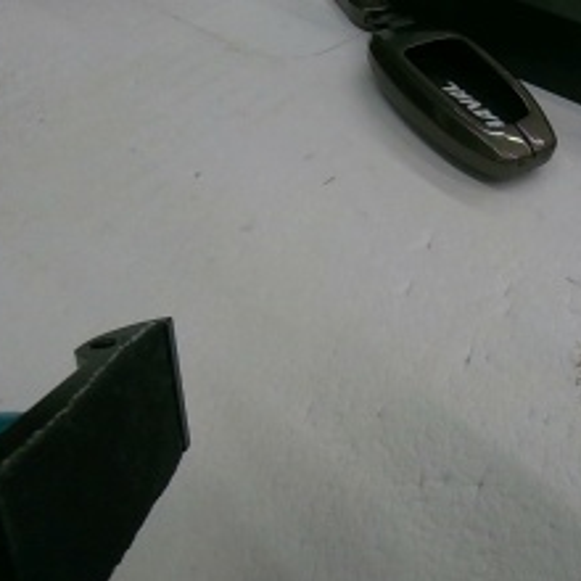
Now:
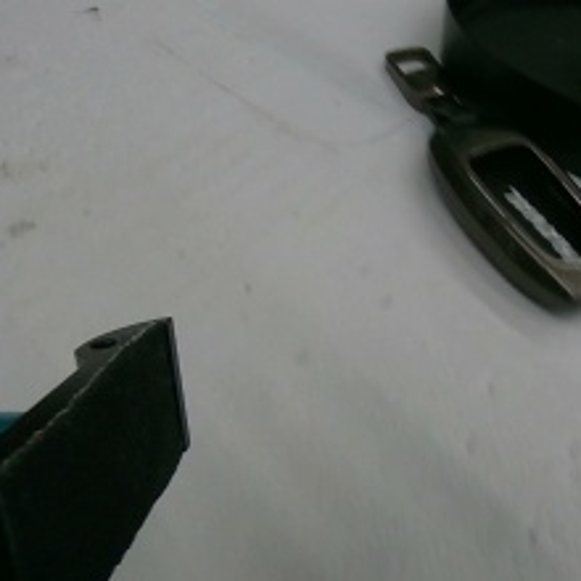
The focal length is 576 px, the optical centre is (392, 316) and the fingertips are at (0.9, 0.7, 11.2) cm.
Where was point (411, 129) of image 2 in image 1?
[354, 44]
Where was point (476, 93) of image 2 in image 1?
[414, 7]
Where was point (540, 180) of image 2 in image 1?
[474, 71]
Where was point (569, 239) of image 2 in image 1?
[501, 116]
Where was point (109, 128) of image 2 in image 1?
[64, 52]
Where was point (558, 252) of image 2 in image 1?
[492, 127]
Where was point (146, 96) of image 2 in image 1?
[100, 25]
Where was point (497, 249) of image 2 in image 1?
[435, 129]
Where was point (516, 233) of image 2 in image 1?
[451, 111]
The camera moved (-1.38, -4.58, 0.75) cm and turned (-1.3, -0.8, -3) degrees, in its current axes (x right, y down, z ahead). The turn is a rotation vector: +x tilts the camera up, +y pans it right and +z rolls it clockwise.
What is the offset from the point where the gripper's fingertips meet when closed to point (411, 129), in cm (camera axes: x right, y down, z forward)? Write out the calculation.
In image 1: (354, 44)
Lens distortion: small
Without the rotation = (354, 44) rotated by (1.3, 0.8, 3) degrees = (376, 27)
Shift in y = 27 - 129 = -102 px
Pixels from centre = 27 - 316 = -289 px
Depth = (focal length * move down - pixels from centre * move ahead) / shift = (576 * (-4.58) - (-289) * 0.75) / (-102) = (-2638.08 - (-216.75)) / (-102) = -2421.33 / (-102) = 23.7 cm
Right of the camera = (x - centre x) * depth / focal length = (411 - 392) * 23.7 / 576 = 0.8 cm
Down from the camera = (y - centre y) * depth / focal length = (129 - 316) * 23.7 / 576 = -7.7 cm
Offset = (right, down, depth) - fingertips = (0.8, -7.7, 23.7) - (0.9, 0.7, 11.2) = (-0.1, -8.4, 12.5) cm
Between the fingers? no
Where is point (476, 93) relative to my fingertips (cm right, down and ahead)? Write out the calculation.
In image 1: (414, 7)
Lens distortion: small
Without the rotation = (414, 7) rotated by (1.3, 0.8, 3) degrees = (439, -8)
Shift in y = -8 - 93 = -101 px
Pixels from centre = -8 - 316 = -324 px
Depth = (focal length * move down - pixels from centre * move ahead) / shift = (576 * (-4.58) - (-324) * 0.75) / (-101) = (-2638.08 - (-243)) / (-101) = -2395.08 / (-101) = 23.7 cm
Right of the camera = (x - centre x) * depth / focal length = (476 - 392) * 23.7 / 576 = 3.5 cm
Down from the camera = (y - centre y) * depth / focal length = (93 - 316) * 23.7 / 576 = -9.2 cm
Offset = (right, down, depth) - fingertips = (3.5, -9.2, 23.7) - (0.9, 0.7, 11.2) = (2.6, -9.9, 12.5) cm
Between the fingers? no
